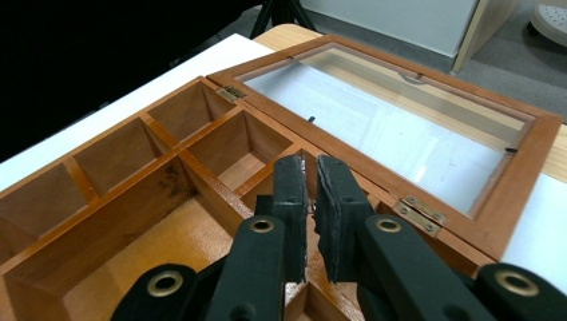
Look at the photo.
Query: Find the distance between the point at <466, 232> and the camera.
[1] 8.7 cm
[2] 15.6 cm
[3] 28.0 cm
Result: [2]
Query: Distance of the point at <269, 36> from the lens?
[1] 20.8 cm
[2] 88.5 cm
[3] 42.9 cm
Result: [3]
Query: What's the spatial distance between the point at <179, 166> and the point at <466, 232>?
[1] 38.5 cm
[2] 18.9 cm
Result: [2]
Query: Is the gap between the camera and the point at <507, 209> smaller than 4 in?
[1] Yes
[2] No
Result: [2]
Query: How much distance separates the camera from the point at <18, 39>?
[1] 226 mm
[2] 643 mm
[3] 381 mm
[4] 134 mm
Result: [2]
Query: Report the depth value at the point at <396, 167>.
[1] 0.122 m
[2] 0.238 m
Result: [2]
